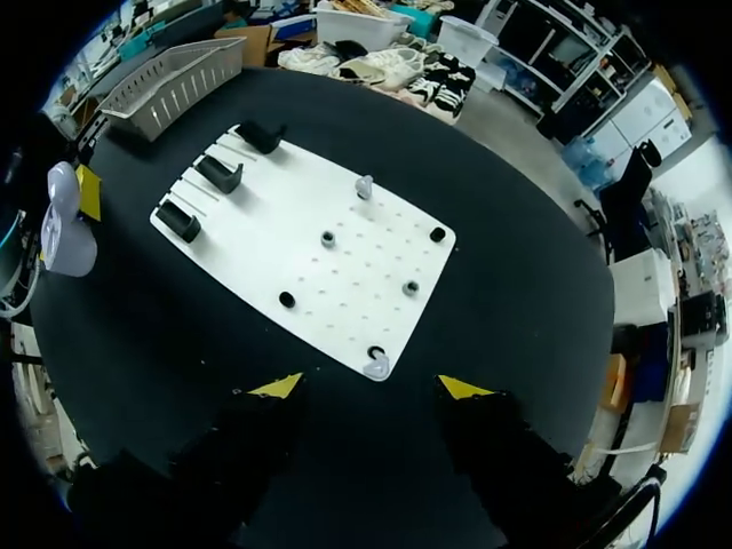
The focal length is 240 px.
Measured from the camera, the spot at column 350, row 327 is 18.9 centimeters away.
Measured from the camera, the spot at column 215, row 342 is 17.4 centimeters away.
The board at column 287, row 263 has a depth from the camera of 19.2 centimeters.
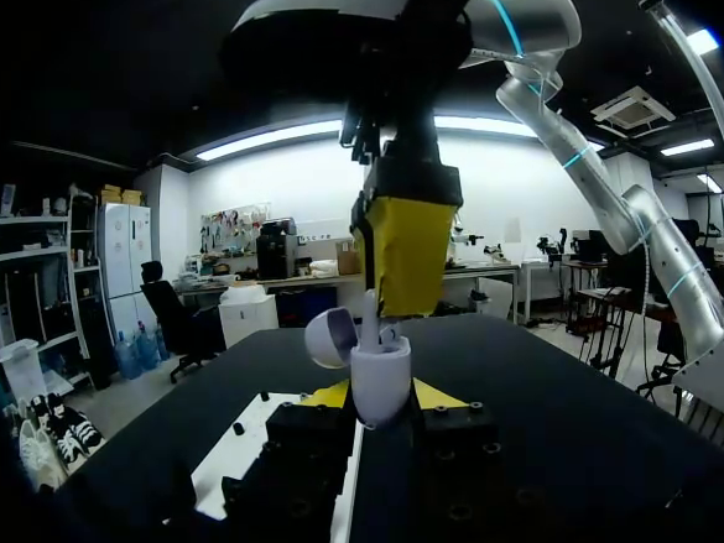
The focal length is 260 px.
Measured from the camera, the pale lavender earbud case at column 380, row 387 is 8.4 centimeters away.
Measured from the camera, the spot at column 332, row 142 is 314.0 centimeters away.
The spot at column 317, row 238 has a depth from the camera of 313.4 centimeters.
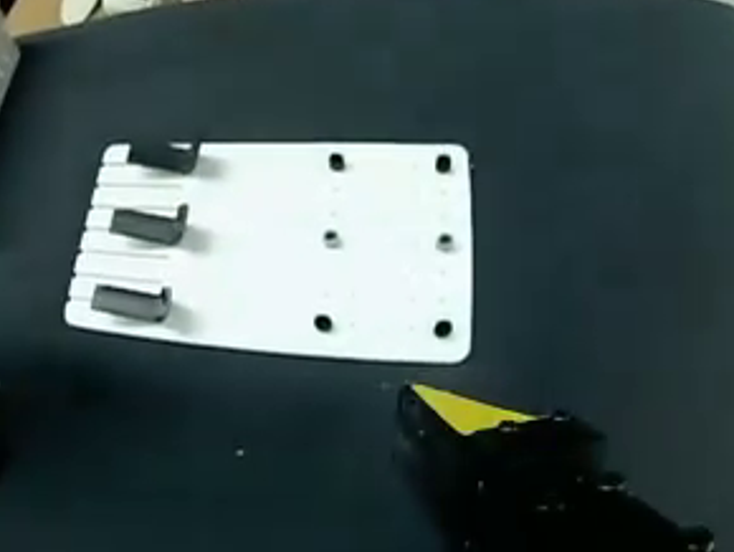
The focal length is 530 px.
Measured from the camera, the spot at column 158, row 472 is 34.0 centimeters away.
Measured from the camera, the board at column 358, row 257 is 37.3 centimeters away.
The spot at column 143, row 454 has a depth from the camera of 34.4 centimeters.
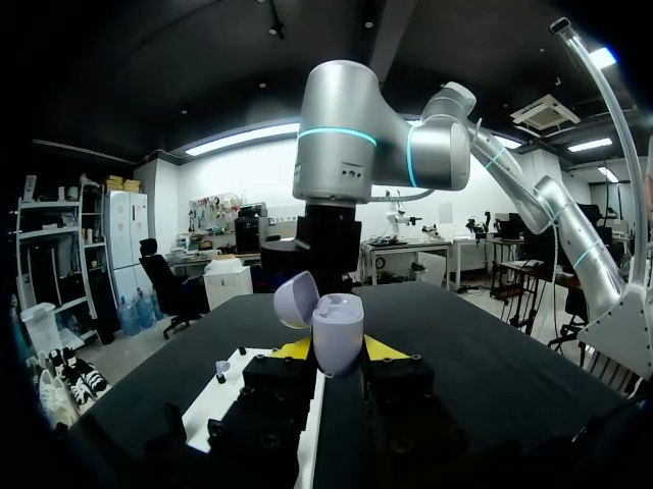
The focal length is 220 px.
Measured from the camera, the case at column 338, row 333 is 9.9 centimeters away.
Measured from the camera, the spot at column 443, row 239 is 232.7 centimeters away.
The spot at column 220, row 128 has a depth from the camera of 249.7 centimeters.
